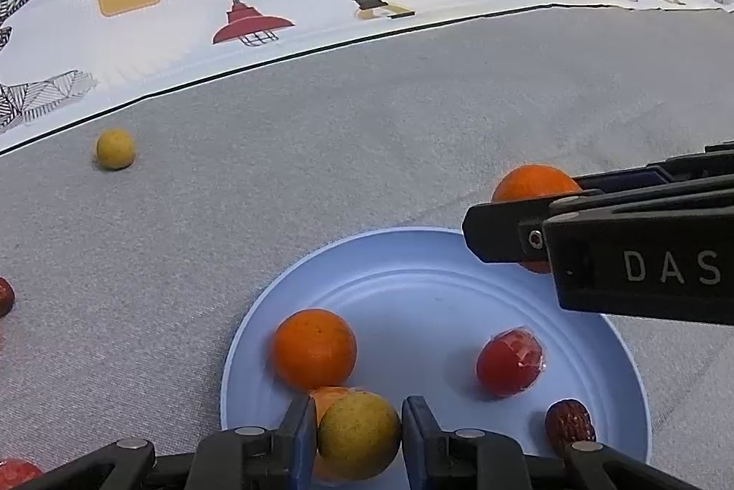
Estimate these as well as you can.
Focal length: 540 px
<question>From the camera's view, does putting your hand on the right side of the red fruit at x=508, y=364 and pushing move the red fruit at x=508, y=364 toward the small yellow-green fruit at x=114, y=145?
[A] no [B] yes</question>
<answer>[B] yes</answer>
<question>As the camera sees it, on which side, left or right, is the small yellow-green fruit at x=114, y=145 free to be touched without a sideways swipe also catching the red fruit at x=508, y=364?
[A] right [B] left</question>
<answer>[B] left</answer>
